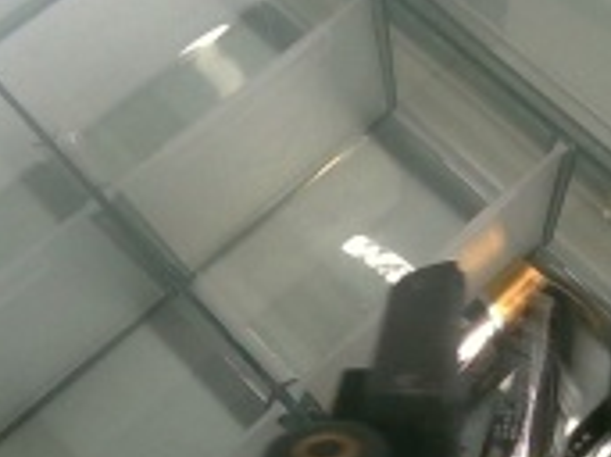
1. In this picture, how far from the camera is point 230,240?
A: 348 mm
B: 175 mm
B
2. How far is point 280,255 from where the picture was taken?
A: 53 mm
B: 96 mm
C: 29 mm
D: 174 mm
D
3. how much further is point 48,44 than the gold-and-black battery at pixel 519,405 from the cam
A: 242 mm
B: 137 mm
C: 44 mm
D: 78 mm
C
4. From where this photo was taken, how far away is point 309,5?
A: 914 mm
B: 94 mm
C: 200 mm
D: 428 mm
C
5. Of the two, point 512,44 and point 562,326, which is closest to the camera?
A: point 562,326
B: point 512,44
A
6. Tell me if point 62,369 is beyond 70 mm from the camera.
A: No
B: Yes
B
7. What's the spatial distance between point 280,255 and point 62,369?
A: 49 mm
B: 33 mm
A
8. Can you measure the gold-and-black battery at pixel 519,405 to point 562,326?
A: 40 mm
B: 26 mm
B
